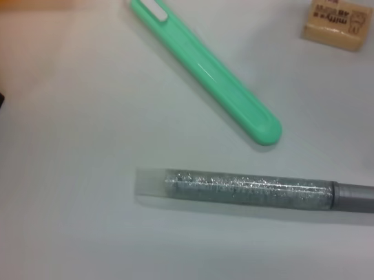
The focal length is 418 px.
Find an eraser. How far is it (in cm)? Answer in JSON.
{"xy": [336, 24], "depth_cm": 22.7}
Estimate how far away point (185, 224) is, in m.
0.224
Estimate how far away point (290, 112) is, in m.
0.232
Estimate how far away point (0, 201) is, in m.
0.241
